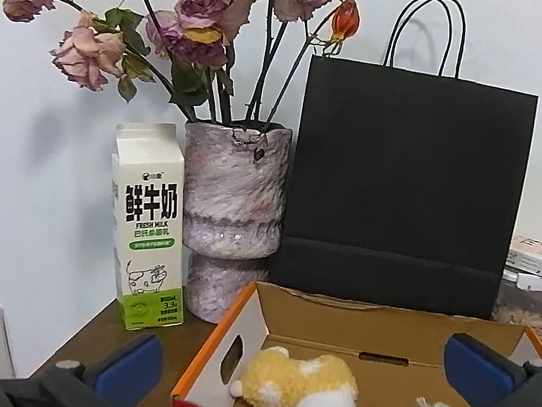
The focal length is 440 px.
What does the black paper bag at x=407, y=195 measure across in metres?
Answer: 0.250 metres.
Distance, the cardboard box at x=218, y=355 to the black paper bag at x=407, y=195 in metres?
Answer: 0.253 metres.
What distance separates the milk carton at x=147, y=243 from the camera in metres?
Answer: 0.462 metres.
How far off is the mottled purple vase at x=236, y=213 from whoever took this picture in metres?
Answer: 0.473 metres.
